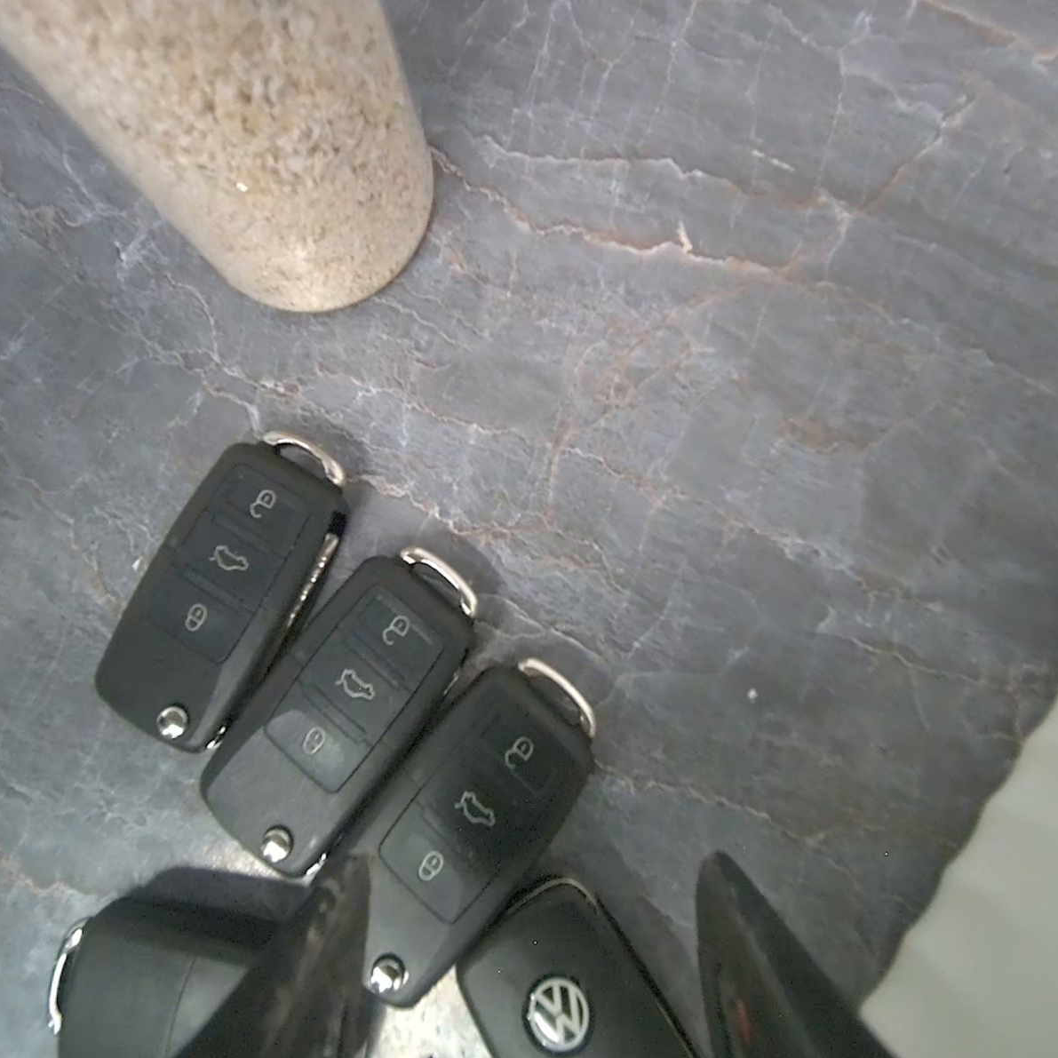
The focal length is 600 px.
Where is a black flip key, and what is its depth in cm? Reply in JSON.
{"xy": [227, 583], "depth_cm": 13.1}
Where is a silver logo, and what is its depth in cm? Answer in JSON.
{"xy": [560, 1015], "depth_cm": 11.6}
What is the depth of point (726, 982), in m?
0.082
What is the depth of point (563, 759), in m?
0.124
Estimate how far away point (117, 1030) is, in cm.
12.1
